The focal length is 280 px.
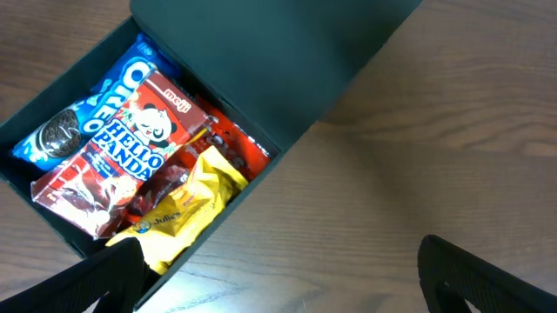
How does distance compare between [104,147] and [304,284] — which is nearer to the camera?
[104,147]

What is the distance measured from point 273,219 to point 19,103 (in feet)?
1.047

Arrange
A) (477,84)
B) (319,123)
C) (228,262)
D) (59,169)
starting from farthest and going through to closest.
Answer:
(477,84)
(319,123)
(228,262)
(59,169)

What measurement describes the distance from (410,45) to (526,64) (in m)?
0.165

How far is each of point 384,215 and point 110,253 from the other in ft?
1.017

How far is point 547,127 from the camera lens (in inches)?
14.57

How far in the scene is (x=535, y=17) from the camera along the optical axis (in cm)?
39.5

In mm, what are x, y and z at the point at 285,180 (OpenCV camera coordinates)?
(11, 29, 331)

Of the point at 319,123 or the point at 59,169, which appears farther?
the point at 319,123

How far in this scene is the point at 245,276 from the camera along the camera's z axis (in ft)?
1.024

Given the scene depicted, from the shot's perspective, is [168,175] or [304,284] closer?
[168,175]

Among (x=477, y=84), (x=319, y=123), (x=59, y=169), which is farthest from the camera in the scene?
(x=477, y=84)

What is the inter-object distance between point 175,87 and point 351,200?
0.227 meters

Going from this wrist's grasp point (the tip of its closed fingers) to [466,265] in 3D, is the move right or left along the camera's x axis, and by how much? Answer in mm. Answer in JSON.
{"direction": "right", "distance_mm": 48}

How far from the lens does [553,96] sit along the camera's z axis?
378mm

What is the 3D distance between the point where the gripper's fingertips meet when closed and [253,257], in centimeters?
23.6

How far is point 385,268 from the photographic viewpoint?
12.82 inches

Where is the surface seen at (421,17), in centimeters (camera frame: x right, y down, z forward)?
(19.7, -18.6, 38.0)

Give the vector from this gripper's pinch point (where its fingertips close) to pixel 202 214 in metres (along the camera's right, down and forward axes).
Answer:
(-0.061, 0.015, 0.142)

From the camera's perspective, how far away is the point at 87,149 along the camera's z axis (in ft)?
0.755

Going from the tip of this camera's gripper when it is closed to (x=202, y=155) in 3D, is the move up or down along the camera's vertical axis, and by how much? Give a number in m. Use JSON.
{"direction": "up", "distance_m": 0.035}

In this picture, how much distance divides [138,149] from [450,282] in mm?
233

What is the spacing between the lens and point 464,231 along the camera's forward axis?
0.339 metres

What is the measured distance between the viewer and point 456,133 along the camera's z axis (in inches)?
14.07

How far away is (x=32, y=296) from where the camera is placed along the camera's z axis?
6.2 cm

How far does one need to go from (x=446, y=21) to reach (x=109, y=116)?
43.0 cm

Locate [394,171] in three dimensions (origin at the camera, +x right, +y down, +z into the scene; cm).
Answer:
(14.4, 2.0, 34.3)
